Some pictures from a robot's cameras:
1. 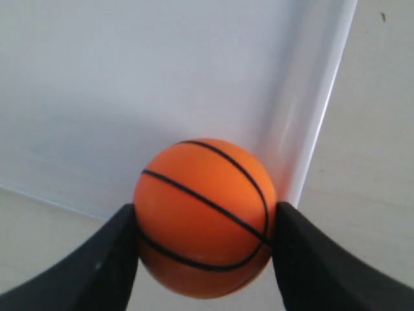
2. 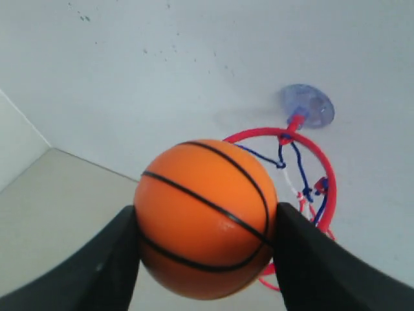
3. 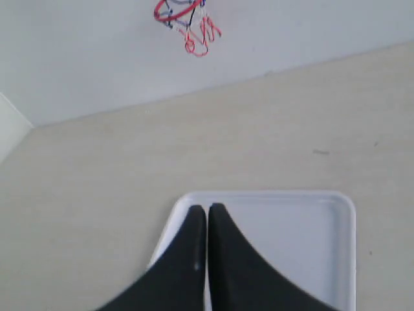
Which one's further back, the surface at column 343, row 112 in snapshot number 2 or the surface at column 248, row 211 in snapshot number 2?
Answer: Probably the surface at column 343, row 112 in snapshot number 2.
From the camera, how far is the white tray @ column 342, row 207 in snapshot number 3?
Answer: Somewhere near 39.7 cm.
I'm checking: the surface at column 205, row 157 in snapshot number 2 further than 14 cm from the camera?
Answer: nope
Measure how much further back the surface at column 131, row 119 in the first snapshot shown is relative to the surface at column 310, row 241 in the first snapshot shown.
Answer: 7.9 cm behind.
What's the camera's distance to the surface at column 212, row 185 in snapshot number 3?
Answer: I'd estimate 52.5 cm.
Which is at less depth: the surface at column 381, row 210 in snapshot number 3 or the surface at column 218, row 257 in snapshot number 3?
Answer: The nearer one is the surface at column 218, row 257 in snapshot number 3.
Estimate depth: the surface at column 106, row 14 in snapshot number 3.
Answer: Approximately 68.5 cm.
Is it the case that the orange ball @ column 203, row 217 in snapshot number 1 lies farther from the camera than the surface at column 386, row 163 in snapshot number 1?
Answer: nope
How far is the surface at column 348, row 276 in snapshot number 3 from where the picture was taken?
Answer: It's about 33.9 cm away.
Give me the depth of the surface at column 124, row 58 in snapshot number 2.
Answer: Maybe 31.7 cm.
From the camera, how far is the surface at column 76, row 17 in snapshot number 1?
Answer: Maybe 16.7 cm.
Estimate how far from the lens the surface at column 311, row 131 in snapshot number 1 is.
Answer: I'd estimate 14.5 cm.
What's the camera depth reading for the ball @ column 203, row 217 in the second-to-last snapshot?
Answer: Looks like 9.8 cm.
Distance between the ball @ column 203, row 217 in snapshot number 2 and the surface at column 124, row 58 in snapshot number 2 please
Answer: About 25.7 cm.
